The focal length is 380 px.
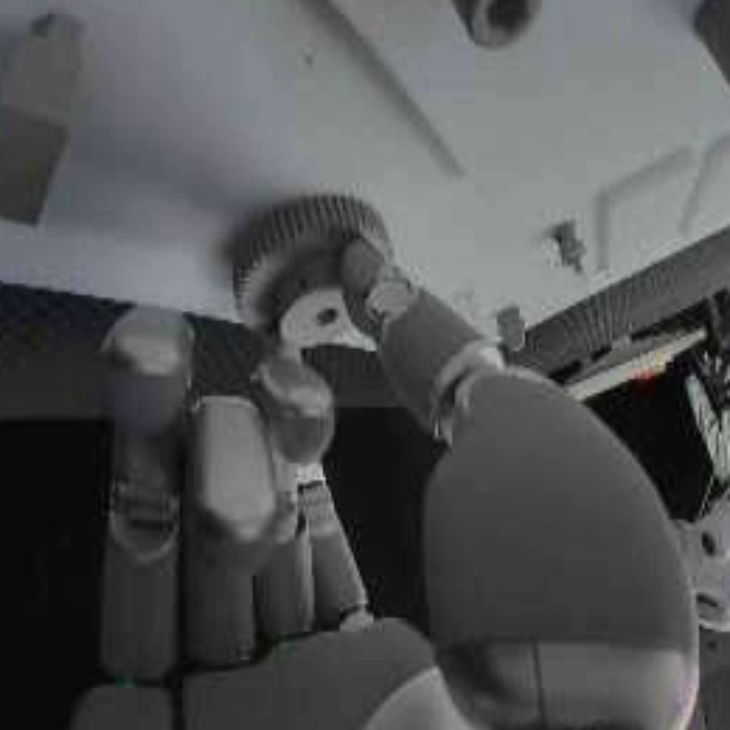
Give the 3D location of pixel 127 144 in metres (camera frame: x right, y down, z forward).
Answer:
(-0.057, -0.044, 0.077)

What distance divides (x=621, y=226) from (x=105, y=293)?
9.55 inches

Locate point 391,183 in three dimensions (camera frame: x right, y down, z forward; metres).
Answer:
(0.009, -0.048, 0.122)

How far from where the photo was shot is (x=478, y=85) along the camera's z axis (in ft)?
0.261

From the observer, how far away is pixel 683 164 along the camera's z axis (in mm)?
132

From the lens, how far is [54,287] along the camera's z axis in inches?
4.14

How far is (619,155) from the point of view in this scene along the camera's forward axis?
12.7 cm

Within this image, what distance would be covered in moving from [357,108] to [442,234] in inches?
2.95

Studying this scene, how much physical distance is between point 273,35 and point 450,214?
0.095 meters

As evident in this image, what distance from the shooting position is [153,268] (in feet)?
0.392

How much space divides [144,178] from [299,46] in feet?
0.161

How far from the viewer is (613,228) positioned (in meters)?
0.175

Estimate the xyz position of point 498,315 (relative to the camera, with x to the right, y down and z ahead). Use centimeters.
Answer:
(9.8, -3.0, 27.0)

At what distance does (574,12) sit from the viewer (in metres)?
0.067

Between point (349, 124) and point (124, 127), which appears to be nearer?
point (124, 127)

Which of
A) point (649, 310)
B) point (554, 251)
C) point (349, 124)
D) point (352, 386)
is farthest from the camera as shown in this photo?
point (649, 310)

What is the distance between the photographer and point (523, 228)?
17.0cm

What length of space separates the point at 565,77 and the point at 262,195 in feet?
0.293

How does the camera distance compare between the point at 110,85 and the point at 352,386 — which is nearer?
the point at 110,85

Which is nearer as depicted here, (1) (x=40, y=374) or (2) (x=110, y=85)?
(2) (x=110, y=85)

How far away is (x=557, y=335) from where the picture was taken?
424 mm

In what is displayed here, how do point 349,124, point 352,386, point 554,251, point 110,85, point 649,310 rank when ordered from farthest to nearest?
point 649,310 > point 352,386 > point 554,251 > point 349,124 > point 110,85

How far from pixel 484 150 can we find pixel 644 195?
0.112 meters
